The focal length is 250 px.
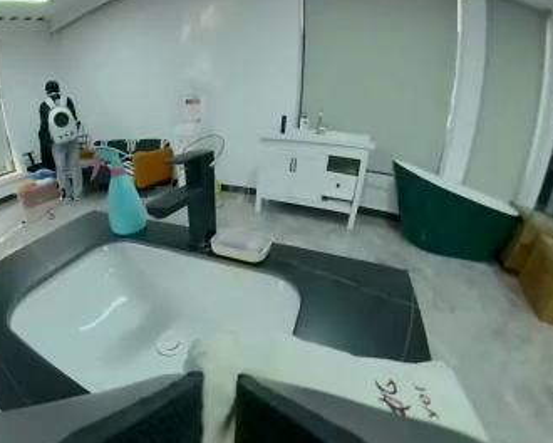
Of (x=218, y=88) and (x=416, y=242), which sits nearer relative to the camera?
(x=416, y=242)

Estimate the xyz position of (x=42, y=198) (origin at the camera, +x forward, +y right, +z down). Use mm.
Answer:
(2490, -3050, -407)

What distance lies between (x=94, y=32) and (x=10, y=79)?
60.90 inches

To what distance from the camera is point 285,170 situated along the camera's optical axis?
2351 millimetres

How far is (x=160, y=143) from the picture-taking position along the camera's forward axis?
120.84 inches

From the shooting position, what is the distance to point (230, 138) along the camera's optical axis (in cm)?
285.7

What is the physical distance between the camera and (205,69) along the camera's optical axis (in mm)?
2627

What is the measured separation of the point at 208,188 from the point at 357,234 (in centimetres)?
206.0

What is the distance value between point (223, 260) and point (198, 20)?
3.163 meters

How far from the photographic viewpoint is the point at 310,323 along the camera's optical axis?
1.078 feet

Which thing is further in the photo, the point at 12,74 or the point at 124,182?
the point at 12,74

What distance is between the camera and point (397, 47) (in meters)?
2.204

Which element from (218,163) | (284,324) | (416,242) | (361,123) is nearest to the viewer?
(284,324)

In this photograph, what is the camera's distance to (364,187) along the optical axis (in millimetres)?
2668

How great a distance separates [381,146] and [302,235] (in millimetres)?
1295

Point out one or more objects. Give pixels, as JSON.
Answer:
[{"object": "bag", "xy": [403, 396]}]

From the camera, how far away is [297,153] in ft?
7.444

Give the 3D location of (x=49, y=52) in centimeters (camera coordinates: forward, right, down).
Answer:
(278.9, -351.1, -299.9)
